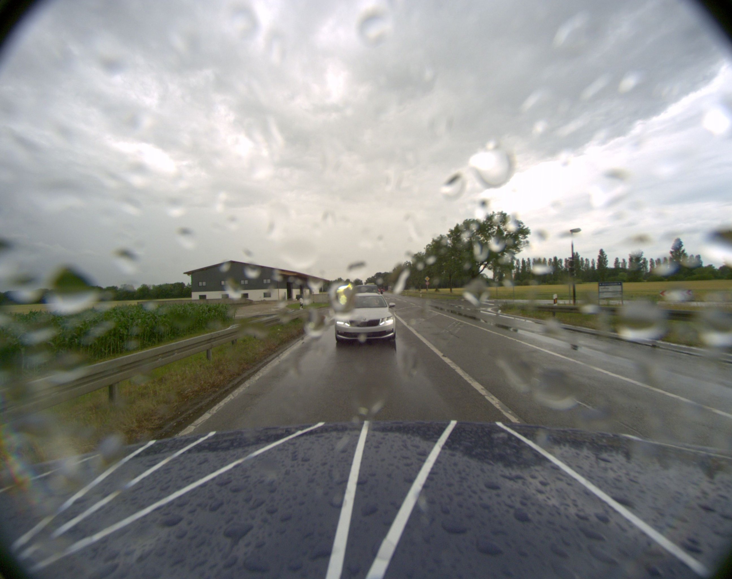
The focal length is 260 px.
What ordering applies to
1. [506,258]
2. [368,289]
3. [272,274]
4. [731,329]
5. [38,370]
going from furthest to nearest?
[272,274]
[506,258]
[368,289]
[38,370]
[731,329]

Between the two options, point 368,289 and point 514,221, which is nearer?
point 368,289

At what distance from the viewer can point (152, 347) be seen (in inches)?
467

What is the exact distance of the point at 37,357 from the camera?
800 cm

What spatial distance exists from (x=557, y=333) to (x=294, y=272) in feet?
198

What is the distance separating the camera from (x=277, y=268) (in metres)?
64.9

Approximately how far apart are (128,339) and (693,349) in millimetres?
18768

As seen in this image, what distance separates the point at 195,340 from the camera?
1270cm

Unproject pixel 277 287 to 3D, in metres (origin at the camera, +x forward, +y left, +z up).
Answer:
(65.40, 22.88, 1.37)

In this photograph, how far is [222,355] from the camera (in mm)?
6482

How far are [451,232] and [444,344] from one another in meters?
36.4

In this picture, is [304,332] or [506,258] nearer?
[304,332]

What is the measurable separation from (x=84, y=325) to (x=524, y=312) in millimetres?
20747

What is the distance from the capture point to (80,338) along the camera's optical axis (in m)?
9.70

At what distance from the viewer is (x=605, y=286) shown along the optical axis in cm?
1792

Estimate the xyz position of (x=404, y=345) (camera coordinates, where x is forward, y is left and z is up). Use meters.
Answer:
(7.51, -1.08, -1.55)

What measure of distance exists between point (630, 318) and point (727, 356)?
121 inches

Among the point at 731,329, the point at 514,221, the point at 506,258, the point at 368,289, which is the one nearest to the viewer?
the point at 731,329

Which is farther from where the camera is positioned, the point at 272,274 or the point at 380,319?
the point at 272,274

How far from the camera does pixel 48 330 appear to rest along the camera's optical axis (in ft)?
29.4

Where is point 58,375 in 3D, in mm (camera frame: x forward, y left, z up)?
(8278, 9960, -2651)

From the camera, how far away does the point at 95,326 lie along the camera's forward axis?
10.5 m

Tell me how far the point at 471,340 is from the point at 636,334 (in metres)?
4.83
